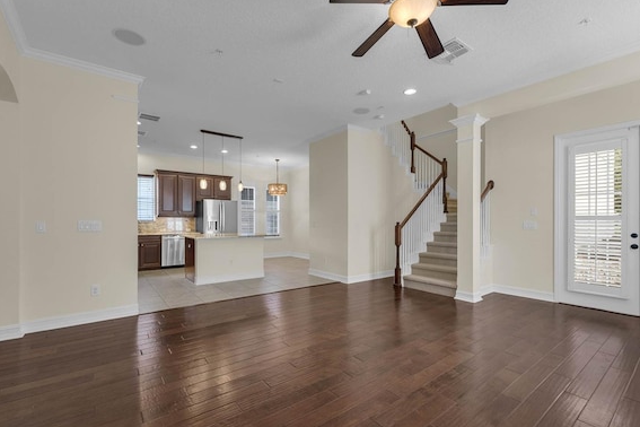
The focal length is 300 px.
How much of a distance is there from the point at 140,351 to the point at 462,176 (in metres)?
4.64

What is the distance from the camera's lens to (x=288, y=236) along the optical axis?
10.3 meters

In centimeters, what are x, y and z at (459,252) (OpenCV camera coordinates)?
(216, 60, 457)

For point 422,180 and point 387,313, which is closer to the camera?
point 387,313

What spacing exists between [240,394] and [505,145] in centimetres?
509

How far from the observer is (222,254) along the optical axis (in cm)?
588

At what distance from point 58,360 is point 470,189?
517 cm

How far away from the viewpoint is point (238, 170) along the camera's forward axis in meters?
9.43

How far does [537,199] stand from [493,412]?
12.1 feet

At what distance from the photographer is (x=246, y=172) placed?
31.5ft

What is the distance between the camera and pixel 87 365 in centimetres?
253

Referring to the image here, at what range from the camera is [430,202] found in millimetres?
5995

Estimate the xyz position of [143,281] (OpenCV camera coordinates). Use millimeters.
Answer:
(-3493, 1359, 5955)

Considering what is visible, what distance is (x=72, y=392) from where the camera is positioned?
2.12 meters

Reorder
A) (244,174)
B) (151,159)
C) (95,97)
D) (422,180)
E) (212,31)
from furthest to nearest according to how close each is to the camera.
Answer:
(244,174)
(151,159)
(422,180)
(95,97)
(212,31)

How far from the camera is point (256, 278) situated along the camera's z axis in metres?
6.22

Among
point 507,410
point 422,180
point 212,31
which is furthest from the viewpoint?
point 422,180

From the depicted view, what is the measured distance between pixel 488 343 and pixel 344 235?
331 centimetres

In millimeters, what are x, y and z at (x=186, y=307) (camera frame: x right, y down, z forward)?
(-1862, 1322, 4188)

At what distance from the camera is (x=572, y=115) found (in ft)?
13.7

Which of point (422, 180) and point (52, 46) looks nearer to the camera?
point (52, 46)

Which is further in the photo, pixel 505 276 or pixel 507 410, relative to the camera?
pixel 505 276

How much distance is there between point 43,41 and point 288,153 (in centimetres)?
541
